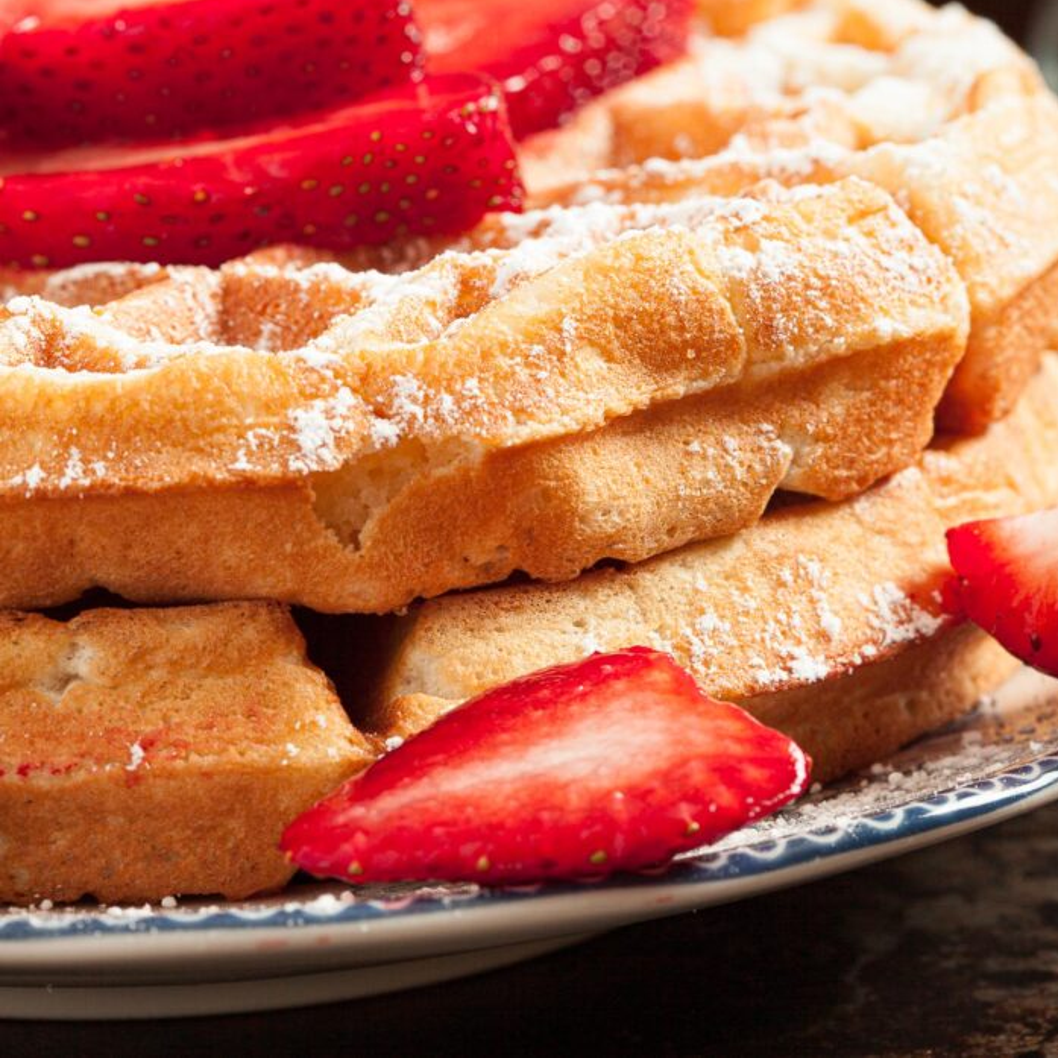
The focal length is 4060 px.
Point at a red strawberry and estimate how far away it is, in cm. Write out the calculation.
Location: (554, 779)
Edge pixels: (281, 840), (785, 736)
Size in pixels = √((785 − 281)² + (840 − 736)²) = 515 px
Real size ≈ 4.1 cm
Distance = focal length × real size / size in pixels = 4060 × 4.1 / 515 = 32.3 cm
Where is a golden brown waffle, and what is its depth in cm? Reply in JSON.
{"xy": [814, 114], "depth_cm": 39.2}
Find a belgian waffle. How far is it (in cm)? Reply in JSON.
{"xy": [776, 600], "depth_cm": 35.2}
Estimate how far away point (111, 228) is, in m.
0.364
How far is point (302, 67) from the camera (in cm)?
37.5
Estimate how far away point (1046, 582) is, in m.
0.354
